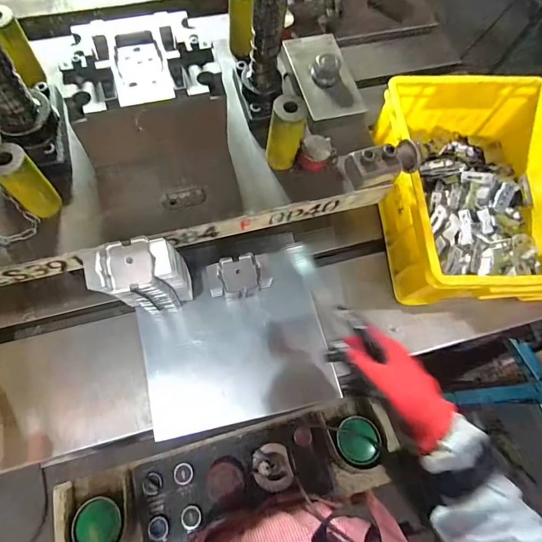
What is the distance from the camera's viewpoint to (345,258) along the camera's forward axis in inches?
25.17

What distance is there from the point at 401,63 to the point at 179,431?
844 mm

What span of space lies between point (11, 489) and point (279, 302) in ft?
4.392

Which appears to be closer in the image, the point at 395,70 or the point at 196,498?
the point at 196,498

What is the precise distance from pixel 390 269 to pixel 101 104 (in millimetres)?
471

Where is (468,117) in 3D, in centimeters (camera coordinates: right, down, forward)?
(34.5, -27.2, 68.5)

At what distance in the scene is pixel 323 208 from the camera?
0.532 meters

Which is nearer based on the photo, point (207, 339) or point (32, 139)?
point (32, 139)

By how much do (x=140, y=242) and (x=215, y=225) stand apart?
0.379 ft

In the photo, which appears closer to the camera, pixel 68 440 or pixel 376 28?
pixel 68 440

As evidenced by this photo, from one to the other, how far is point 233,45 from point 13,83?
30.7 cm

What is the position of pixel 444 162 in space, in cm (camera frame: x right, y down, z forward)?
(29.0, -18.4, 65.5)

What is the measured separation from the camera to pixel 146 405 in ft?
1.689

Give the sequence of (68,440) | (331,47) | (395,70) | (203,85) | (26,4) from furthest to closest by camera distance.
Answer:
(395,70)
(26,4)
(331,47)
(68,440)
(203,85)

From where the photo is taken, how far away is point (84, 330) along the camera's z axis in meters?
0.557

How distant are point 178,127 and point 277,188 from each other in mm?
153

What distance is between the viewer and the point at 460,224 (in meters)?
0.597

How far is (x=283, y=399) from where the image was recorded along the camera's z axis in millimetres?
543

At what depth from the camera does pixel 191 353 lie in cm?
55.0

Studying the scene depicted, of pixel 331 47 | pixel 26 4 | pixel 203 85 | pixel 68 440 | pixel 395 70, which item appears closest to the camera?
pixel 203 85

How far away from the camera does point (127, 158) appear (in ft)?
1.572

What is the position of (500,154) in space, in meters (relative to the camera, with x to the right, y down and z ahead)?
(0.417, -0.216, 0.718)

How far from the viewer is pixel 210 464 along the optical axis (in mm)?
626
